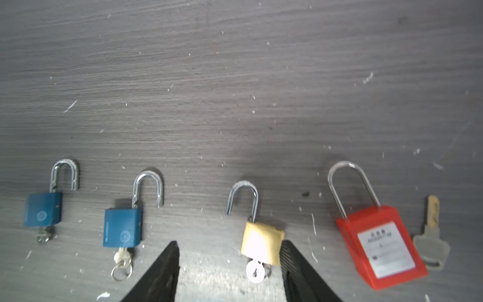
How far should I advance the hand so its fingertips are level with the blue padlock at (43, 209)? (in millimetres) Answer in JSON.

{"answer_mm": 85}

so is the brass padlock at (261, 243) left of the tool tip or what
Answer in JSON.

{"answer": false}

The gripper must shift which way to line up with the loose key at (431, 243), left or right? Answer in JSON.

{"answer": "right"}

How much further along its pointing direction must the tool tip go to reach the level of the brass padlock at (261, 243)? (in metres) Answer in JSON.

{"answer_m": 0.038}

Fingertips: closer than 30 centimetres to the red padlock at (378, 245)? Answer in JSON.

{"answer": true}

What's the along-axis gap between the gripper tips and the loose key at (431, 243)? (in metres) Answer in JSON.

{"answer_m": 0.027}

